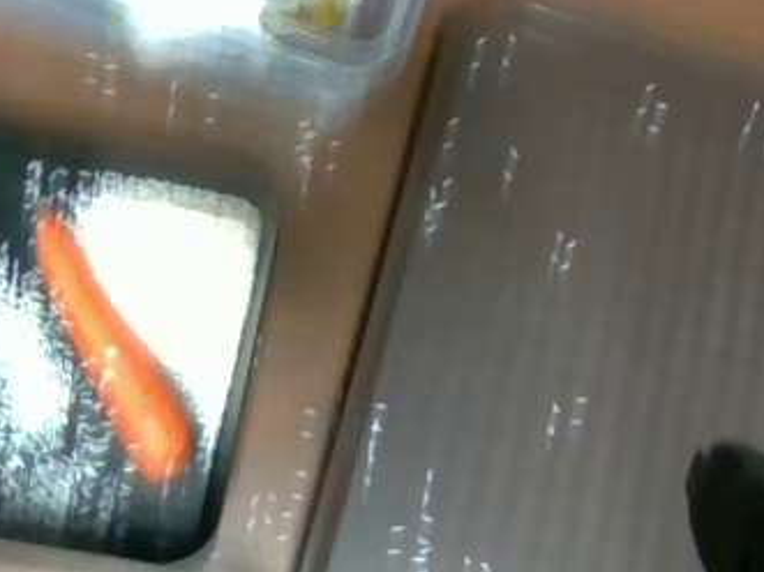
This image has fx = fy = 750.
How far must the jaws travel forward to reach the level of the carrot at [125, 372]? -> about 21.8 cm
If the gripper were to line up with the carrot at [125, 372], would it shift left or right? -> left
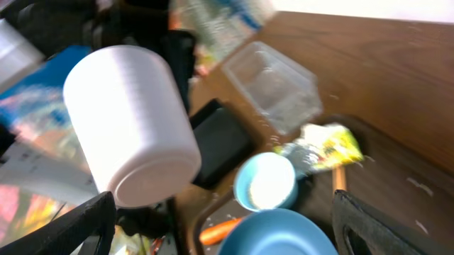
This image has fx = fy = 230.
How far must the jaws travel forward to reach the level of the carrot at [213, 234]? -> about 24.8 cm
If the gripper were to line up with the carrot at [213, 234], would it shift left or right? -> left
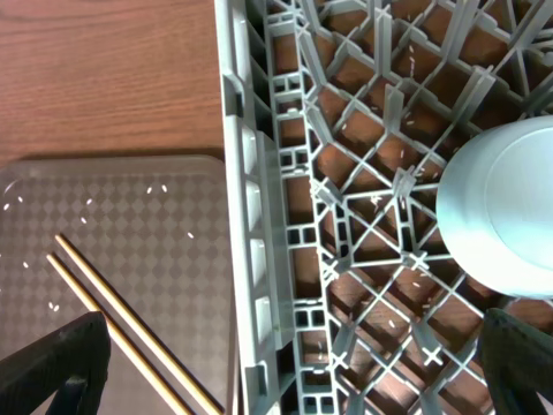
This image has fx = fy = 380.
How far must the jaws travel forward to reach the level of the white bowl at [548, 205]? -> about 11.3 cm
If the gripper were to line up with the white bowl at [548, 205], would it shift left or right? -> right
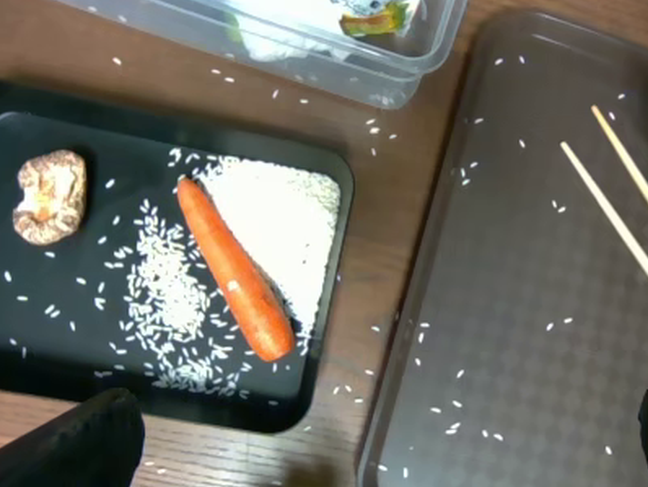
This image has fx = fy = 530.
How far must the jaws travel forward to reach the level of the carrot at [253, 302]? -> about 21.9 cm
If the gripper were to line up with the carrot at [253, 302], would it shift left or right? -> left
